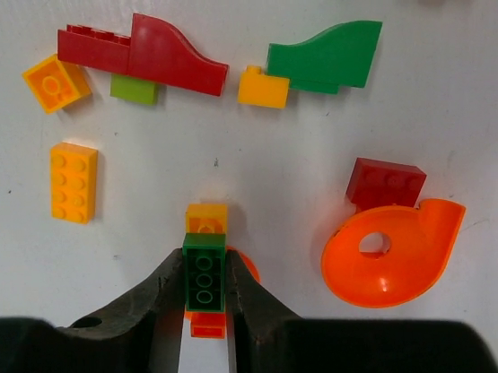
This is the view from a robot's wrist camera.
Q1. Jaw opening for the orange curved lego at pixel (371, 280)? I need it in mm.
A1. 49 mm.

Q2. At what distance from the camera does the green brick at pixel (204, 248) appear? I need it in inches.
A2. 5.1 in.

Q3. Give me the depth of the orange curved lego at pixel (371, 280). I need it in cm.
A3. 14.7 cm.

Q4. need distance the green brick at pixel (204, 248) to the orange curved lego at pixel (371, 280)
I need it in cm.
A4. 7.3 cm.

